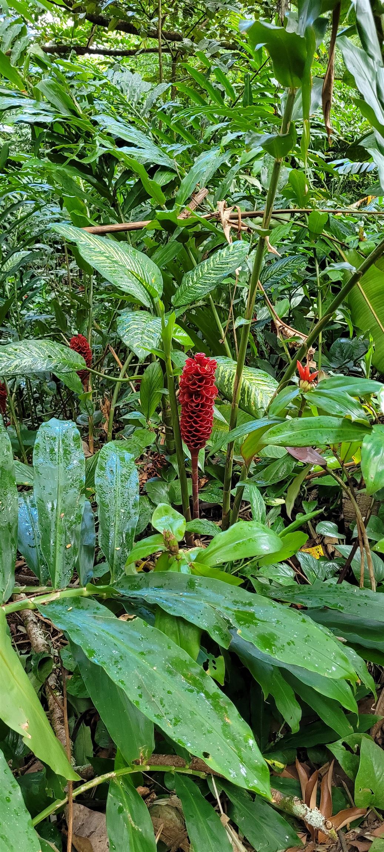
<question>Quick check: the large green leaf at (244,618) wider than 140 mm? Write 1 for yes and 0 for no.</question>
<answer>0</answer>
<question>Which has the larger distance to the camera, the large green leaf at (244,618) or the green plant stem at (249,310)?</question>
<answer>The green plant stem</answer>
